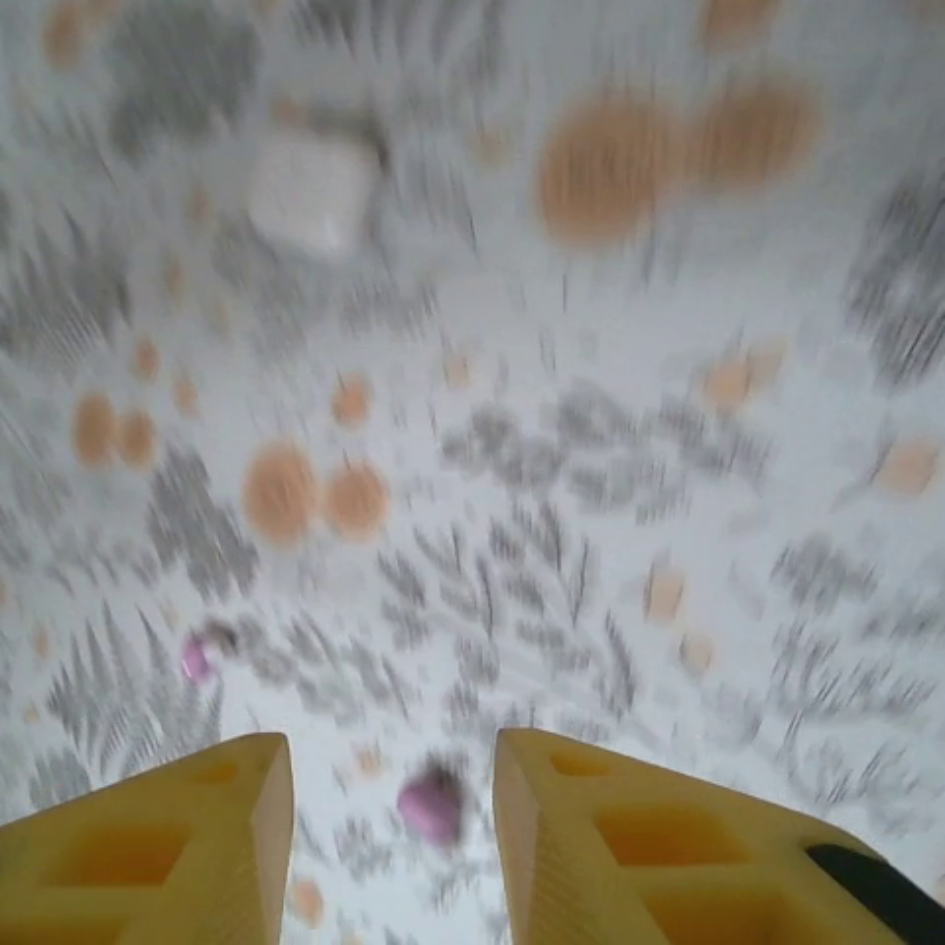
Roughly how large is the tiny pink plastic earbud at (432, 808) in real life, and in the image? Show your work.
Physical size ≈ 2.4 cm
Opposite edges: (417, 778), (450, 843)
Apparent size = √((450 - 417)² + (843 - 778)²) = 73 px
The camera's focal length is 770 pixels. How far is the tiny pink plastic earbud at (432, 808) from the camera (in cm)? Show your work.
Depth = focal length × physical size / apparent size = 770 × 2.4 / 73 = 25.3 cm
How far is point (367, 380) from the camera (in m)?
0.292
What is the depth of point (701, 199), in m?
0.216
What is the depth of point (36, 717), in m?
0.442
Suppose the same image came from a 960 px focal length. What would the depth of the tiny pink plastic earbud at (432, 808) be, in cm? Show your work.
Depth = focal length × physical size / apparent size = 960 × 2.4 / 73 = 31.6 cm
